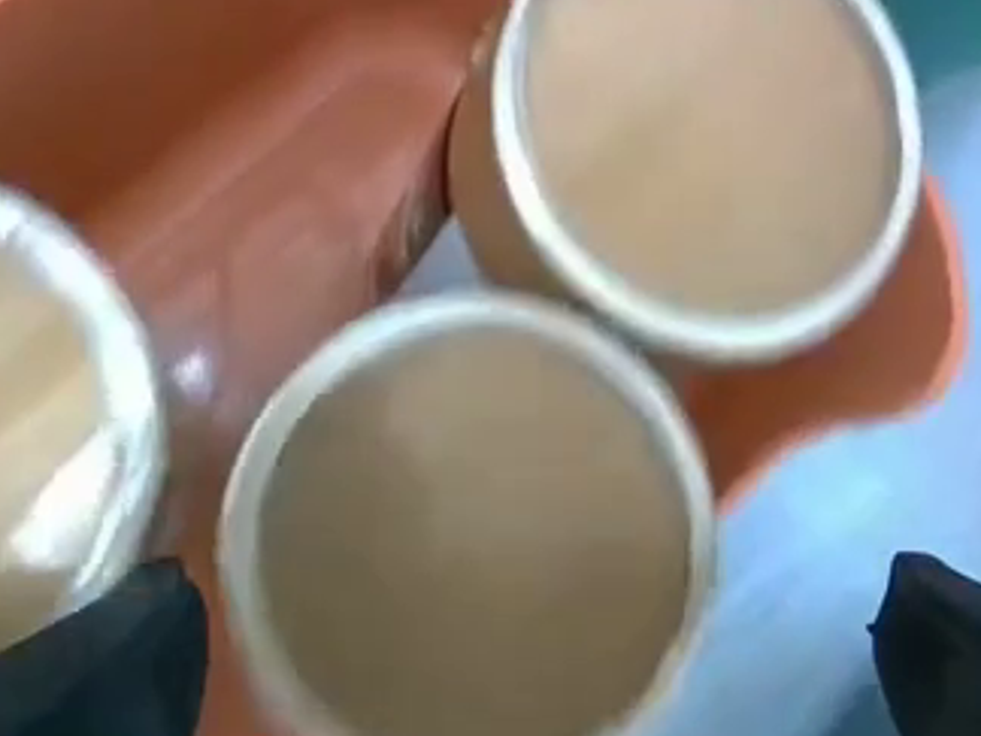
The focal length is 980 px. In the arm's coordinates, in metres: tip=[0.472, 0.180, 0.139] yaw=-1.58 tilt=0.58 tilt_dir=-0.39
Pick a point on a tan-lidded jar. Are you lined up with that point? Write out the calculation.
Tan-lidded jar: at (688, 131)
Going straight down, the gripper lands at: (533, 610)
Offset right in the image ≈ 0.018 m
Offset up in the image ≈ 0.057 m
Image right, in the arm's axes = (cos(yaw), sin(yaw)) = (cos(-1.58), sin(-1.58)) = (-0.009, -1.000)
Image up, in the arm's axes = (-sin(yaw), cos(yaw)) = (1.000, -0.009)
Move = offset right × image right + offset up × image up = 0.018 × (-0.009, -1.000) + 0.057 × (1.000, -0.009) = (0.057, -0.019) m
Target = tip + move = (0.472, 0.180) + (0.057, -0.019) = (0.529, 0.161) m
Length of the move = √(0.057² + (-0.019)²) = 0.060 m
Lined up (within 0.02 m)? 0.060 ≥ 0.02, so no
